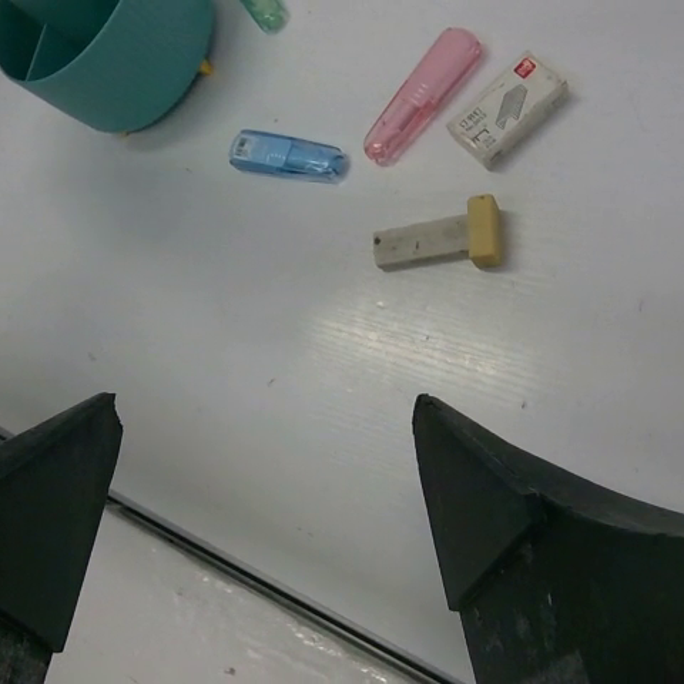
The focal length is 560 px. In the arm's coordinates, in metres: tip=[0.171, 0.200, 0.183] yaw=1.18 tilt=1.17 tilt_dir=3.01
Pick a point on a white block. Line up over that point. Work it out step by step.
White block: pixel (508, 111)
Spot straight below the gripper: (447, 437)
Error right in the image ≈ 0.047 m
Error up in the image ≈ 0.164 m
Image right, in the arm's axes = (cos(yaw), sin(yaw)) = (cos(1.18), sin(1.18)) = (0.381, 0.925)
Image up, in the arm's axes = (-sin(yaw), cos(yaw)) = (-0.925, 0.381)
Move = error right × image right + error up × image up = 0.047 × (0.381, 0.925) + 0.164 × (-0.925, 0.381) = (-0.134, 0.106) m
Goal = tip + move = (0.171, 0.200) + (-0.134, 0.106) = (0.037, 0.306) m
Distance to move = √((-0.134)² + 0.106²) = 0.171 m
Lined up to begin with (within 0.02 m)? 0.171 ≥ 0.02, so no
